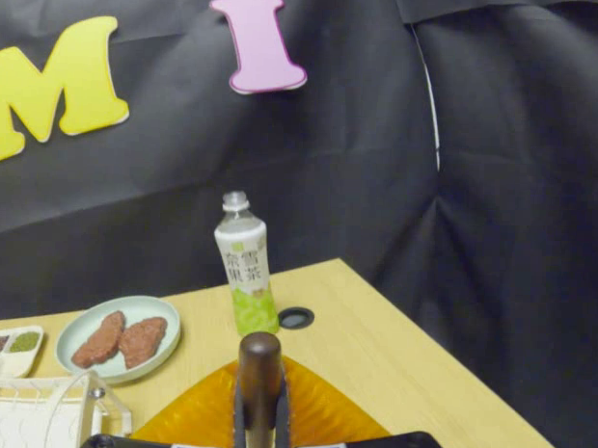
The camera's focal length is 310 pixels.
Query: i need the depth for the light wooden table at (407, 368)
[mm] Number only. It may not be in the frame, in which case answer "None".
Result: 304
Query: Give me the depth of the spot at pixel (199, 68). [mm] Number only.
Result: 530
